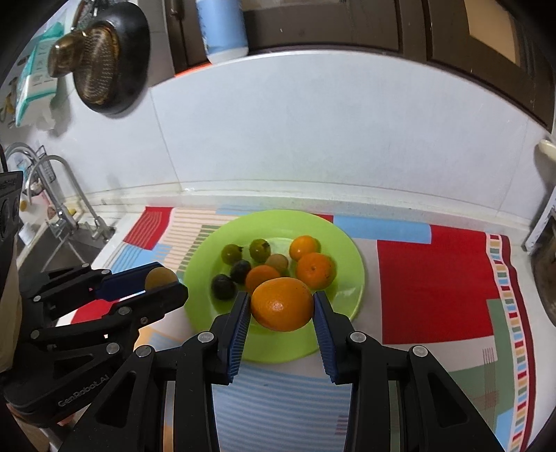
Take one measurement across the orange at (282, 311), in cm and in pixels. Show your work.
True size ~ 2.9 cm
Opposite edges: (282, 277), (282, 332)
Apparent size = 332 - 277 = 55 px
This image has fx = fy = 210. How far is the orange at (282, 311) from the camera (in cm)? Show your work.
Depth = focal length * true size / apparent size = 210 * 2.9 / 55 = 11.1 cm
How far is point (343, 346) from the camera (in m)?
0.069
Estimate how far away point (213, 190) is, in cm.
34.3
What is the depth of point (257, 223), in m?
0.309
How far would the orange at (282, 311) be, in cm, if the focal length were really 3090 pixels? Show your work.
Depth = focal length * true size / apparent size = 3090 * 2.9 / 55 = 162.9 cm
